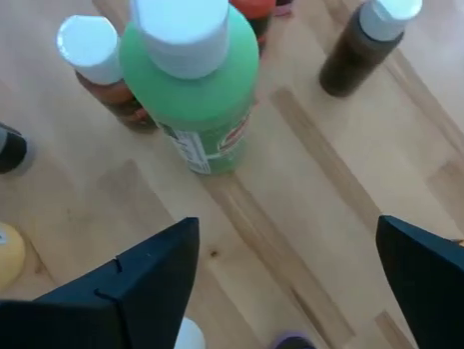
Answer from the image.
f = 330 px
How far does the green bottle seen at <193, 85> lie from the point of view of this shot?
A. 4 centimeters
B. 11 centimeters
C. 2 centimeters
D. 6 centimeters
B
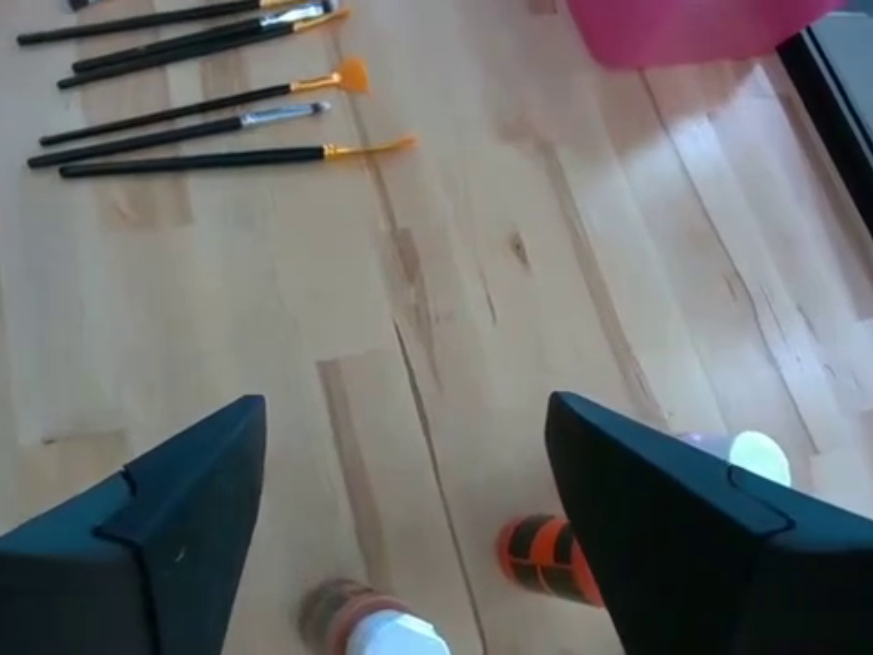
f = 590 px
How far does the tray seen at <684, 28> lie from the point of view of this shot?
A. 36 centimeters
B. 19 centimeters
A
